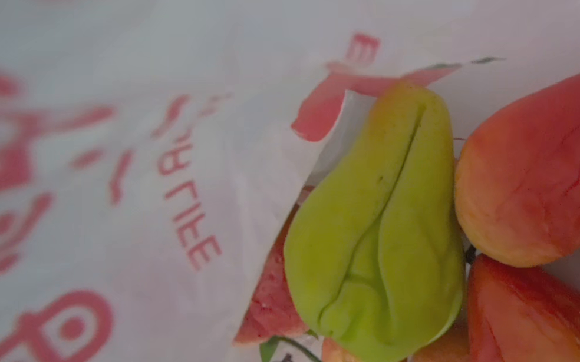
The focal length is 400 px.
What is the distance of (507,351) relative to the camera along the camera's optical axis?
100 millimetres

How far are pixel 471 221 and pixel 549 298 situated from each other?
0.103ft

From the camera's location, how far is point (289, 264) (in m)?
0.149

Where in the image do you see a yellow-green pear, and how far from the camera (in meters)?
[375, 232], 0.128 meters

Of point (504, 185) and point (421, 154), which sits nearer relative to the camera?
point (504, 185)

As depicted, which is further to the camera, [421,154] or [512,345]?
[421,154]

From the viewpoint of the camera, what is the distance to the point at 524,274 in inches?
4.30

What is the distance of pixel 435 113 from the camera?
0.409ft

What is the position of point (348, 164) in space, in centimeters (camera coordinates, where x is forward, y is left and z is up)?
(13.9, -2.1, 0.5)

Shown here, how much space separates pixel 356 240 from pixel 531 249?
5.5 cm

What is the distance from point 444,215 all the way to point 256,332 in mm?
98

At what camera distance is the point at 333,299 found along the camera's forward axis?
0.443ft

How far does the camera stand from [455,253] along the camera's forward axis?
12.7 centimetres

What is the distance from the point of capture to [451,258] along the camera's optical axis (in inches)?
4.95

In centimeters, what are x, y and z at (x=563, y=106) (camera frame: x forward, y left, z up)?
(9.2, -7.5, 1.9)

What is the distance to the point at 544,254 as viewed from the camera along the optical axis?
9.8 centimetres

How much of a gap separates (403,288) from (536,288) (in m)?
0.042
